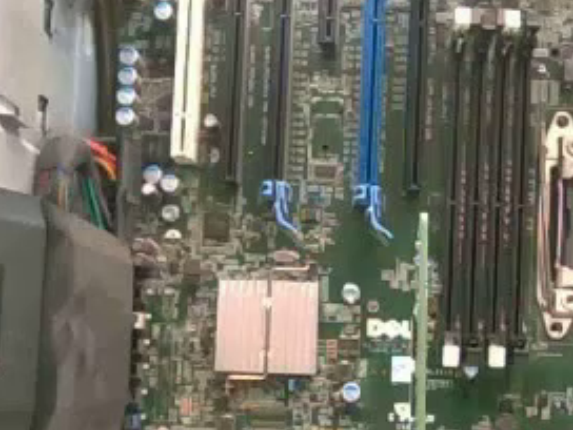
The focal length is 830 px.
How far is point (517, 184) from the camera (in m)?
0.375
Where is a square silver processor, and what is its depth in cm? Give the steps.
Pixel: (266, 319)
Opposite edges: (215, 326), (317, 326)
Span in pixels = 317 - 215 = 102 px
True span: about 4.5 cm
Distance = focal length * true span / span in pixels = 830 * 4.5 / 102 = 36.6 cm
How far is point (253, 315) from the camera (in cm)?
36.9
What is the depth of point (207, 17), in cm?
38.2
